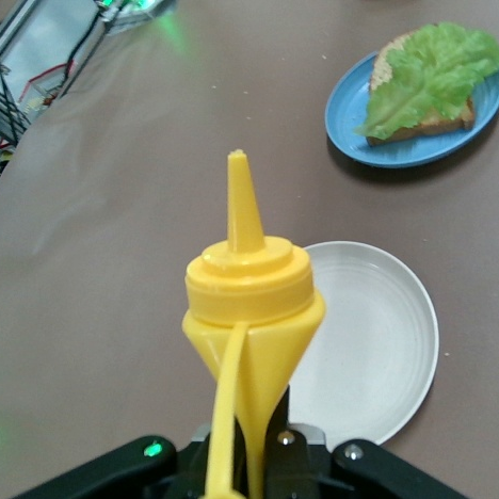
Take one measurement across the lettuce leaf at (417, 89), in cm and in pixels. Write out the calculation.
Physical span ~ 15.5 cm
Endpoints: (377, 136), (469, 30)
Apparent span = sqrt((469 - 377)**2 + (136 - 30)**2) = 140 px
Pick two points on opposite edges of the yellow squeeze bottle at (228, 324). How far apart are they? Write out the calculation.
Physical span ~ 3.8 cm
Endpoints: (186, 311), (305, 349)
Apparent span = sqrt((305 - 186)**2 + (349 - 311)**2) = 125 px
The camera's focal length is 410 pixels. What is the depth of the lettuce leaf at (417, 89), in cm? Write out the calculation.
Distance = focal length * physical span / apparent span = 410 * 15.5 / 140 = 45.4 cm
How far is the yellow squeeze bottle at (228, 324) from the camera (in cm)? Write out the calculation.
Distance = focal length * physical span / apparent span = 410 * 3.8 / 125 = 12.5 cm
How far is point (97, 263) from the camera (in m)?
0.577
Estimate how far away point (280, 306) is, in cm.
12.0
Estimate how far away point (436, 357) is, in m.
0.323
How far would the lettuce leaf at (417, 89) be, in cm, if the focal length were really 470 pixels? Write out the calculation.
Distance = focal length * physical span / apparent span = 470 * 15.5 / 140 = 52.0 cm
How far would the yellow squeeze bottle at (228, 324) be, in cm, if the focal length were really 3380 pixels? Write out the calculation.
Distance = focal length * physical span / apparent span = 3380 * 3.8 / 125 = 102.8 cm
